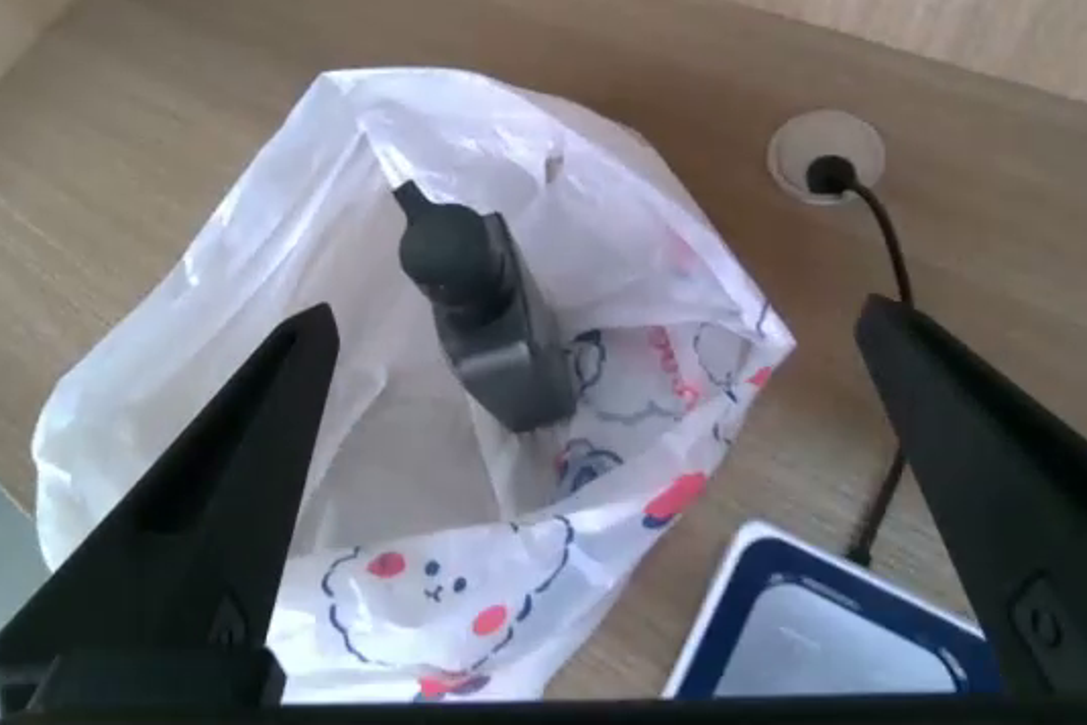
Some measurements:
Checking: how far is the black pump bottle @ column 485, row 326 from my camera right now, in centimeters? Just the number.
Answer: 24.3
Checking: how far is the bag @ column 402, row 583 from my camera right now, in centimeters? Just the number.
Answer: 23.6
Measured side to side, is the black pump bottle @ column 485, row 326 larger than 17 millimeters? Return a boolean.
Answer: true
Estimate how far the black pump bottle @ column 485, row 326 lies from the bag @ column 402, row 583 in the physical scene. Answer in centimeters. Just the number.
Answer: 9.7
